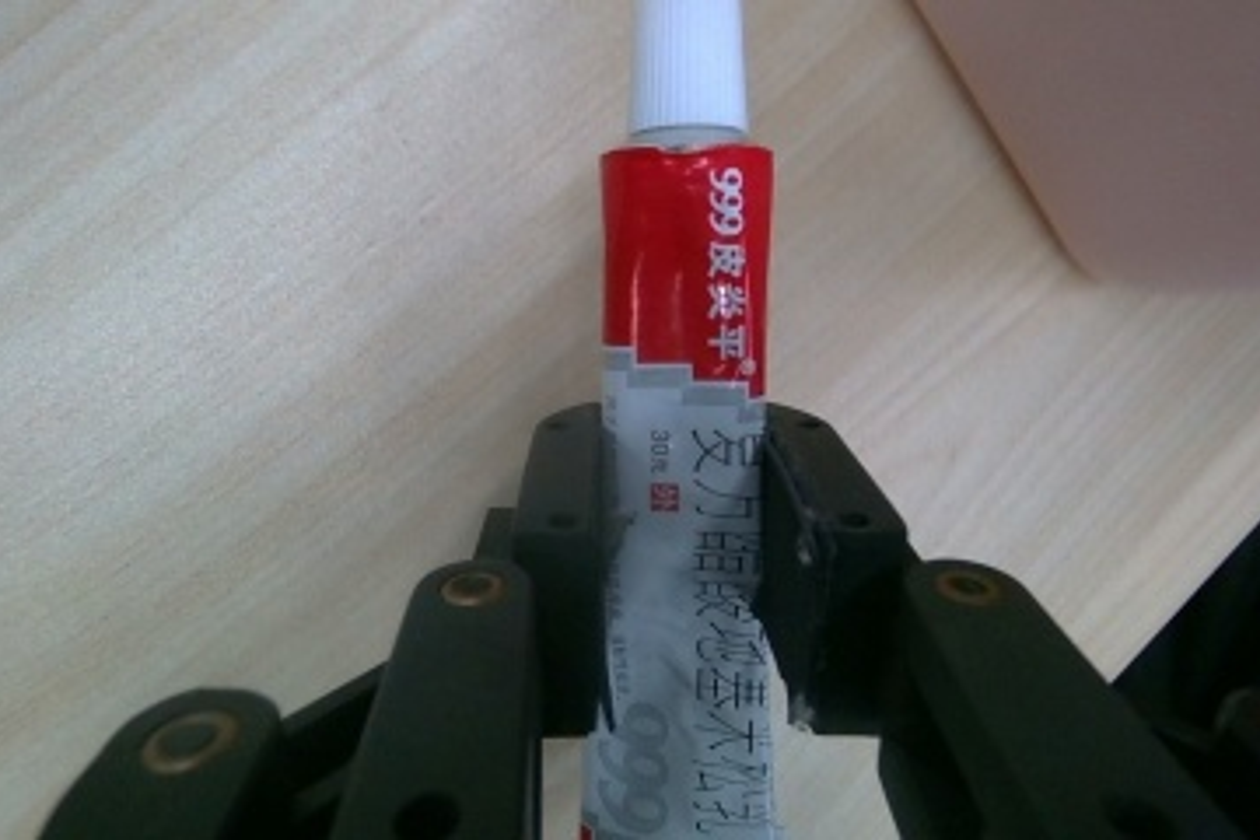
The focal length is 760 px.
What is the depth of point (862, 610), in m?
0.076
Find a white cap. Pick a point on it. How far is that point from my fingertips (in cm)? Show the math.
Where the fingertips would meet: at (670, 470), depth: about 11.4 cm
White cap: at (691, 43), depth: about 9.2 cm
Ahead = object depth - fingertip depth = 9.2 - 11.4 = -2.2 cm
Right of the fingertips: about 0.1 cm
Down from the fingertips: about -5.4 cm
Straight-line distance = sqrt(ahead^2 + right^2 + down^2) = sqrt((-2.2)^2 + 0.1^2 + (-5.4)^2) = 5.8 cm
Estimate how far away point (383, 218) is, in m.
0.124
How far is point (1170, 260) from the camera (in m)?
0.134
